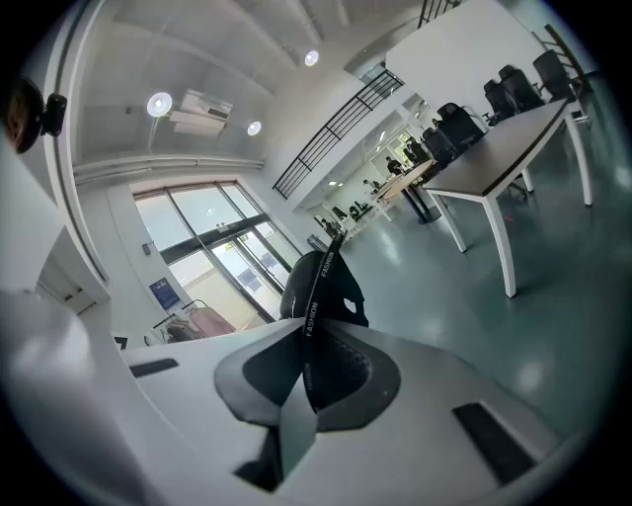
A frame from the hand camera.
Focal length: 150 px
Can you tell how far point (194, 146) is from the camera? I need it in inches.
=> 121 inches
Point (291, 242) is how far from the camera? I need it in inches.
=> 193 inches
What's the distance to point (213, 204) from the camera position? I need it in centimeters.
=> 361 centimeters
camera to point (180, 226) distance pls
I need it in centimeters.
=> 258 centimeters
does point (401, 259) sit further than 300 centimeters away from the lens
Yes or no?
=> no
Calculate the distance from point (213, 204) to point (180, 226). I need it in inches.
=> 51 inches
